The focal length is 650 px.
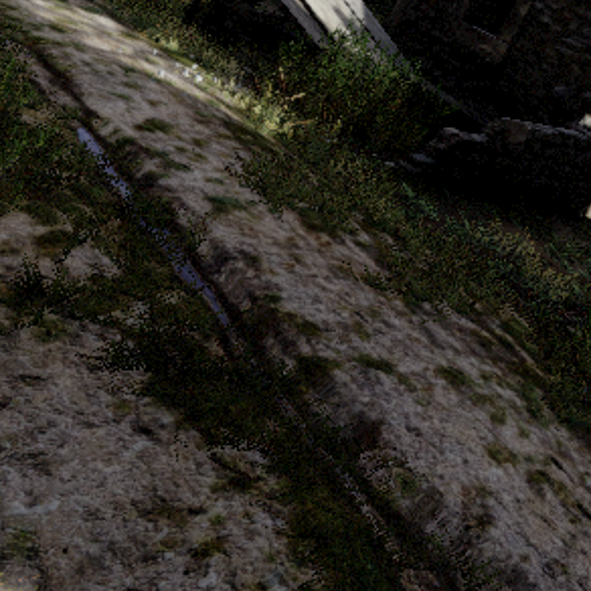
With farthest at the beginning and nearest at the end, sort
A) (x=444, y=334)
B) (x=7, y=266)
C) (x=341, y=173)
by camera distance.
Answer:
(x=341, y=173), (x=444, y=334), (x=7, y=266)

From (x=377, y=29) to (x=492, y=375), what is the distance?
624 centimetres

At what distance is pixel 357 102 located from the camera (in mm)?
6471

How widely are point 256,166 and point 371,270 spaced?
110 cm

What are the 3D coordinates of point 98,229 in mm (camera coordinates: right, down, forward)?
(-902, -301, 3091)

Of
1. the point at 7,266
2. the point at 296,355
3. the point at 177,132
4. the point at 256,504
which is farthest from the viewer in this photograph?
the point at 177,132

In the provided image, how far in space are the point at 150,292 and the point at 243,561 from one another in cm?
129

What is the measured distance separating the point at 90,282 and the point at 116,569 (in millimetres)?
1346

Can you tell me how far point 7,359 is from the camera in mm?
2229

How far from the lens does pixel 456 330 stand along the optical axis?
3.58m

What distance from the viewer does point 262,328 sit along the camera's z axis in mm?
2996

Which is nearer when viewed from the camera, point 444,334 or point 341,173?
point 444,334

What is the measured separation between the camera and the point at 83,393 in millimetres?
2235

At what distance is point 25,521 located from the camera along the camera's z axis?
1.77 m

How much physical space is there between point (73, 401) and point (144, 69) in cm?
376

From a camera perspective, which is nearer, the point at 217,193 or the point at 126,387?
the point at 126,387

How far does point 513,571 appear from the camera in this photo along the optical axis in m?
2.30

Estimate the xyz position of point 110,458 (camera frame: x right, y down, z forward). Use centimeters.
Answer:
(-56, 51, 205)

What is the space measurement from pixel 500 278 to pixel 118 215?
2873 mm

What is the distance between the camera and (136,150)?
4.03 meters

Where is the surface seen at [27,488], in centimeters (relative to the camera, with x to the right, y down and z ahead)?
(-73, 54, 185)

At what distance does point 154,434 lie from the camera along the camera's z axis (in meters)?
2.21

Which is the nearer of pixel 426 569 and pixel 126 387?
pixel 426 569
